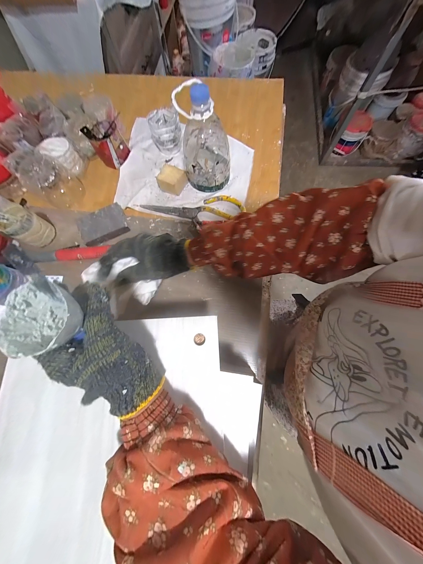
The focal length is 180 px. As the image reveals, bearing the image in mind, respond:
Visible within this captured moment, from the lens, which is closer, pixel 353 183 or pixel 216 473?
pixel 216 473

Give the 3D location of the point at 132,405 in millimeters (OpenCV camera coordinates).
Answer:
(-70, 110, 163)

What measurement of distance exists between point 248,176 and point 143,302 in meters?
0.381

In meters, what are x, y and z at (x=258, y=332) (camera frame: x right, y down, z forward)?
(0.090, 0.098, 0.350)

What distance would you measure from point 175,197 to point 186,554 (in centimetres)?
49.8

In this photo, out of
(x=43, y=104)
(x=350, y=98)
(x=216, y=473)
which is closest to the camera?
(x=216, y=473)

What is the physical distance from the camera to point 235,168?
443mm

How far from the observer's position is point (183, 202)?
1.394ft

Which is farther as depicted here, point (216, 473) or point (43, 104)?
point (43, 104)

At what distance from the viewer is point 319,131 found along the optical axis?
5.073 feet

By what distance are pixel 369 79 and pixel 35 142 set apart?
1.512m

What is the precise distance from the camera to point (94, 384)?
0.151 meters

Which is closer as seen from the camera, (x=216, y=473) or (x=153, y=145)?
(x=216, y=473)

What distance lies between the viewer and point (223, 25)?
90.8 cm

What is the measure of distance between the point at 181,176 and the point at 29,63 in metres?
1.046

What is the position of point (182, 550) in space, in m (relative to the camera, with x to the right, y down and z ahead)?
(-0.020, 0.182, 0.124)

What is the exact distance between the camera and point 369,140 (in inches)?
52.52

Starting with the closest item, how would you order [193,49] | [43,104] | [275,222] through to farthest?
[275,222] < [43,104] < [193,49]

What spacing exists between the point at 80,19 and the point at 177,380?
1.220 m

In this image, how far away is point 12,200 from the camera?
1.466 feet

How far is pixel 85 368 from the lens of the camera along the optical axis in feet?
0.504

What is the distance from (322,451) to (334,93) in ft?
6.671

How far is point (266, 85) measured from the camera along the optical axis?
1.695 ft
